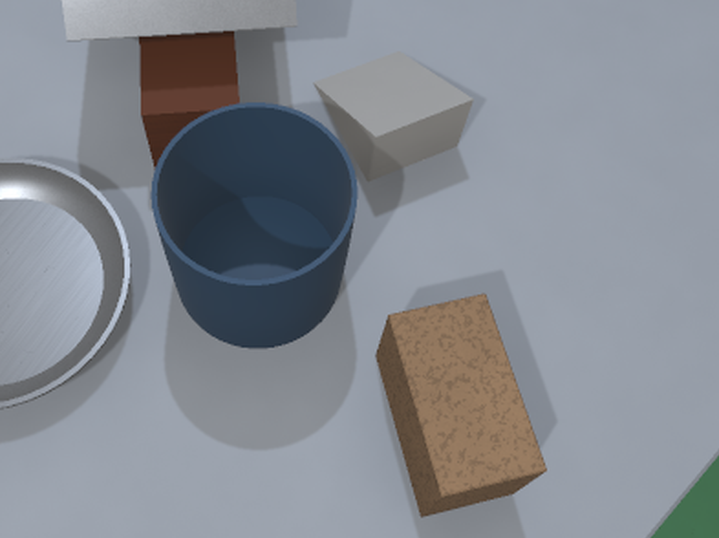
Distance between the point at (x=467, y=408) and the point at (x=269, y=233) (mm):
147
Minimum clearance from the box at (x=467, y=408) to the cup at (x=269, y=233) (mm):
30
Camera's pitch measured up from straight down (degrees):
23
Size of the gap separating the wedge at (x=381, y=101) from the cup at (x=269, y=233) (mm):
33
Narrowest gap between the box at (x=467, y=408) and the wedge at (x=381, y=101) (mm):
94
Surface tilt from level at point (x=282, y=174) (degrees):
89
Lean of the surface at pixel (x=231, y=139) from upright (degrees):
0
